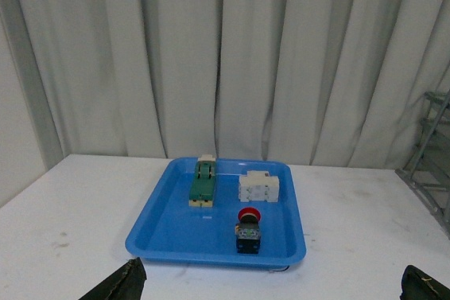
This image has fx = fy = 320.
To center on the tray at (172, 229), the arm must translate left.
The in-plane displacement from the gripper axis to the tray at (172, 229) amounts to 120 mm to the left and 245 mm down.
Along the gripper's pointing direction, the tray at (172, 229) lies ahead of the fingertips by 354 mm.
